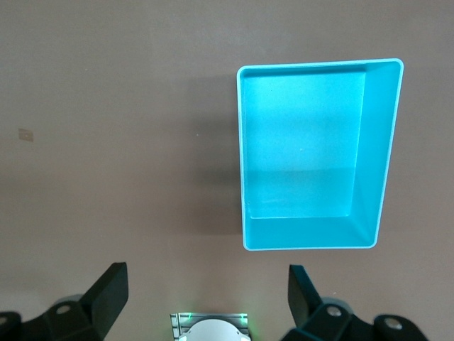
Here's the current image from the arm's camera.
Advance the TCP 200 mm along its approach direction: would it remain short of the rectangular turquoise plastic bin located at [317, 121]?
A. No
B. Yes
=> B
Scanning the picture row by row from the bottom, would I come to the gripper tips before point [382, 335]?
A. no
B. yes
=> A
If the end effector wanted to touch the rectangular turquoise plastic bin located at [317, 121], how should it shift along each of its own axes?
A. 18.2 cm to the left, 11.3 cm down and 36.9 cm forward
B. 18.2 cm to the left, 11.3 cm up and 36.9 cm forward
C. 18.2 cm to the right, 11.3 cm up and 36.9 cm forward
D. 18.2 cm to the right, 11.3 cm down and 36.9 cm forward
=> C
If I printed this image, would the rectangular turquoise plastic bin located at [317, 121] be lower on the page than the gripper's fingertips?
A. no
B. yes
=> A
